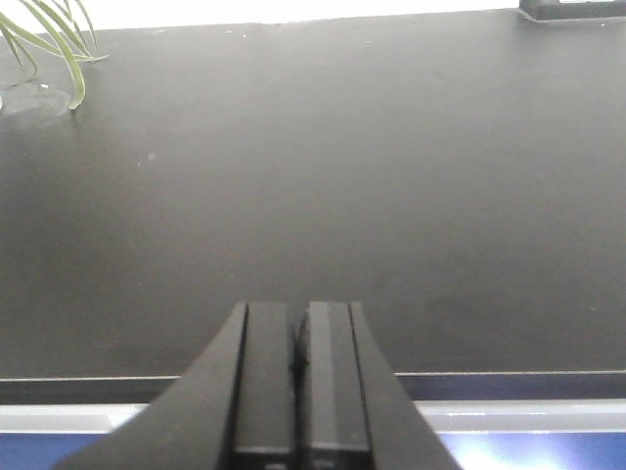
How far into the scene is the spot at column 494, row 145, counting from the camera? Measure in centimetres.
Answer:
42.8 cm
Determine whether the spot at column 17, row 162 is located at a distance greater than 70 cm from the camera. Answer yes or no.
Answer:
no
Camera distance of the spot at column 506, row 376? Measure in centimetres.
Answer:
27.5 cm
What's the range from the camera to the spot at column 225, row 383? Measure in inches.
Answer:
3.3 in
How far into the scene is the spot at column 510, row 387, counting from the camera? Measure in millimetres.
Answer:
300 mm
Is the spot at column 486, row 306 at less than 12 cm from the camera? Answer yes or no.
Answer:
no
